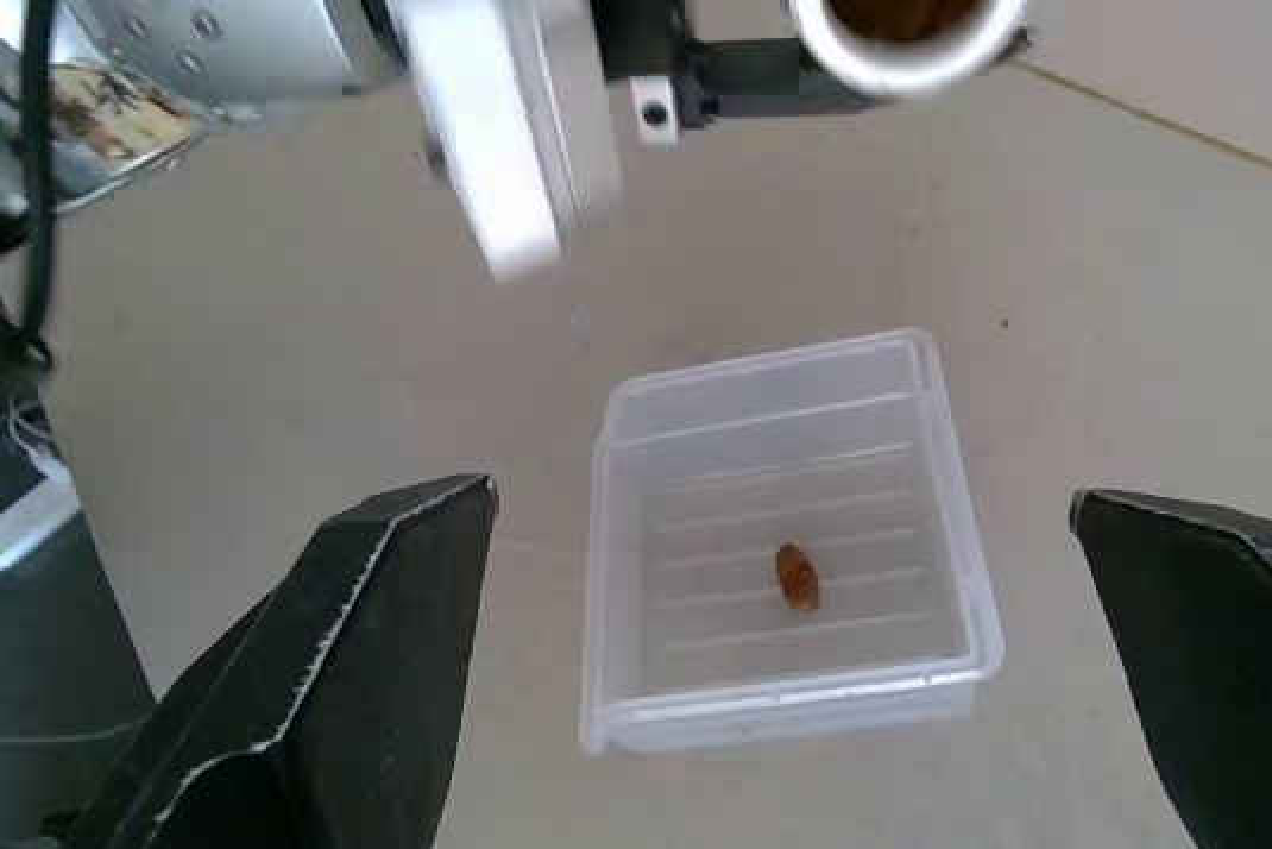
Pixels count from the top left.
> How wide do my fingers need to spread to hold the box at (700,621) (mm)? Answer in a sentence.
The width of the box at (700,621) is 110 mm.
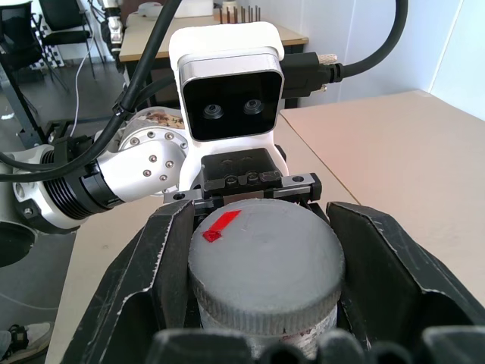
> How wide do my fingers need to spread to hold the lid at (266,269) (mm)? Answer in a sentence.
The width of the lid at (266,269) is 43 mm.
